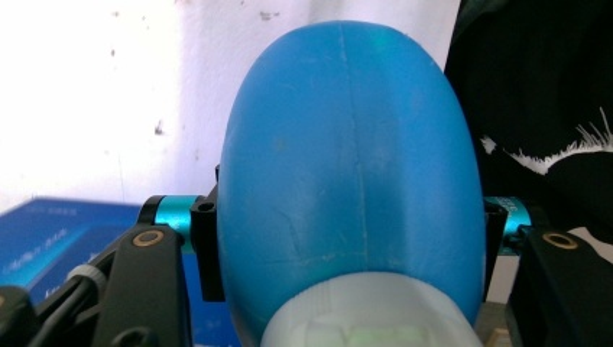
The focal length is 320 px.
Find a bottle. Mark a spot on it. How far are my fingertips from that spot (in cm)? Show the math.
Where the fingertips would meet: at (333, 194), depth ≈ 11.4 cm
Bottle: at (350, 158), depth ≈ 6.5 cm
Ahead = object depth - fingertip depth = 6.5 - 11.4 = -4.9 cm
Right of the fingertips ≈ 0.0 cm
Down from the fingertips ≈ -1.1 cm
Straight-line distance = √(ahead² + right² + down²) = √((-4.9)² + 0.0² + (-1.1)²) = 5.0 cm
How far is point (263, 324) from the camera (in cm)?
6.4
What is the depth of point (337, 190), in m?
0.064
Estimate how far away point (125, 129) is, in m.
0.296
